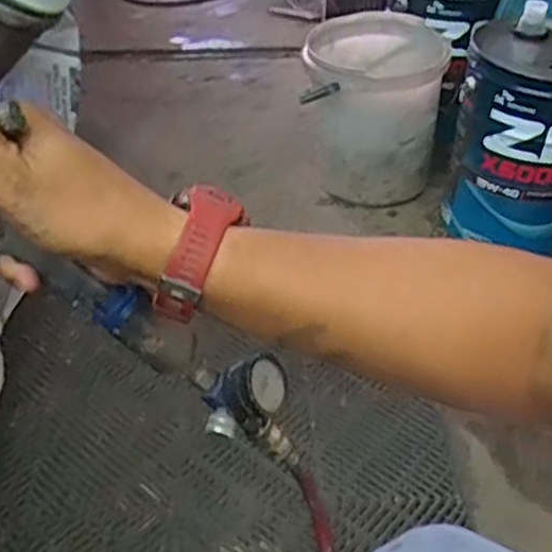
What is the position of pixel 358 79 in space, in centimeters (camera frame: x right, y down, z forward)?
(15.6, -37.1, 138.5)

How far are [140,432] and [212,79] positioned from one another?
1.291 m

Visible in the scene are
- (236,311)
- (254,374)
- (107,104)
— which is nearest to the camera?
(236,311)

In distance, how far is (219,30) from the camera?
2675mm

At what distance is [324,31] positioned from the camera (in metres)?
1.578

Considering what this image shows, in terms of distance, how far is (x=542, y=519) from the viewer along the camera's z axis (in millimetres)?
1003

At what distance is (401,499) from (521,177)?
64.3 centimetres

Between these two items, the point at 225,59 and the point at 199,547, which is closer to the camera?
the point at 199,547

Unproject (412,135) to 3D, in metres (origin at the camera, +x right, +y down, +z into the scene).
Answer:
(0.287, -0.295, 1.529)

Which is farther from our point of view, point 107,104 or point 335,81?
point 107,104

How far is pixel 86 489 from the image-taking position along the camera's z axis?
3.320 ft

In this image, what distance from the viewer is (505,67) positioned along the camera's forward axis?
1231 mm

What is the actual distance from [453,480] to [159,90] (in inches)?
54.43

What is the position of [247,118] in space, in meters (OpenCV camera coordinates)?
(-0.073, -0.412, 1.934)

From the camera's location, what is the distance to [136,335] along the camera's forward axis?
17.35 inches

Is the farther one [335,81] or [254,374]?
[335,81]

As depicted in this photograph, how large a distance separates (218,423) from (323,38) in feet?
4.159

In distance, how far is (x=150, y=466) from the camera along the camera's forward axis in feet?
3.422

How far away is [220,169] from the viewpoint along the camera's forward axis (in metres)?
1.605

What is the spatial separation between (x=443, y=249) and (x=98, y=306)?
203mm

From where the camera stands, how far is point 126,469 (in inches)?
40.98

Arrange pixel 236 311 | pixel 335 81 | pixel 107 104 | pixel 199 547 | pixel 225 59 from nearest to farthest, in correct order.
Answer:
pixel 236 311 < pixel 199 547 < pixel 335 81 < pixel 107 104 < pixel 225 59

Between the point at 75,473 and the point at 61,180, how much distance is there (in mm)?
767
